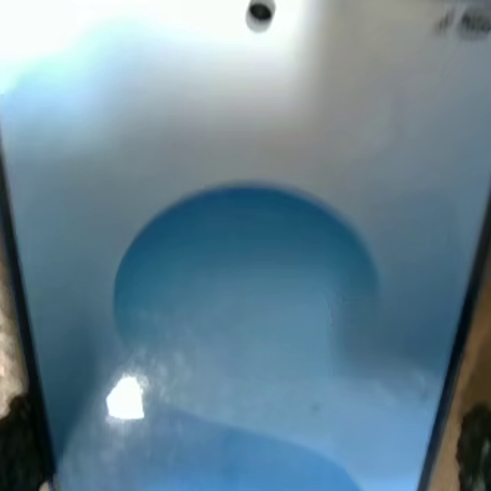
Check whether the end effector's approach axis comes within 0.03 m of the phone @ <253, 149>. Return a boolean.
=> False
